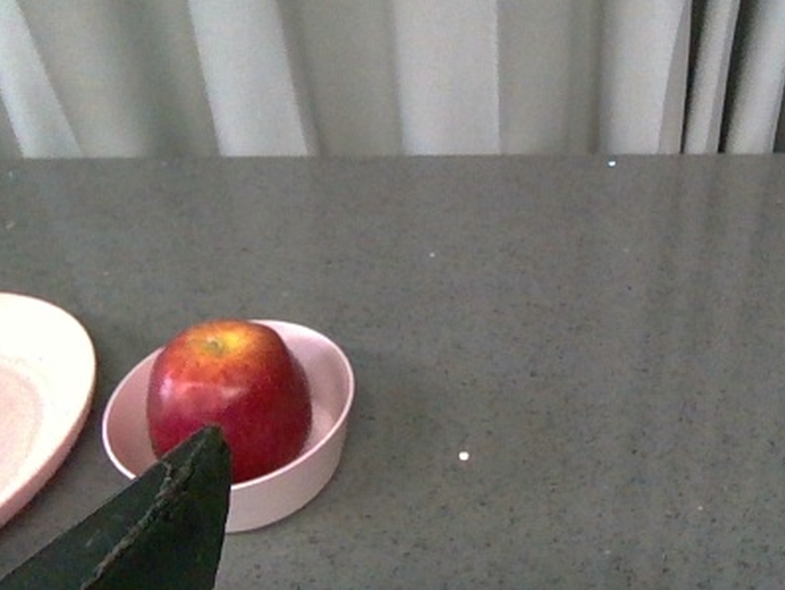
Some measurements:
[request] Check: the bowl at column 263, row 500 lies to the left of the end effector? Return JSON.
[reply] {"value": true}
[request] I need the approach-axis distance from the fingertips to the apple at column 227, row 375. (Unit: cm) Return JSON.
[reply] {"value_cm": 21.0}
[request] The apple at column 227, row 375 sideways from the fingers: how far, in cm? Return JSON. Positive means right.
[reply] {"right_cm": -12.8}
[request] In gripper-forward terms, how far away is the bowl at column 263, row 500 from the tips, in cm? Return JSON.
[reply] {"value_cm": 18.5}
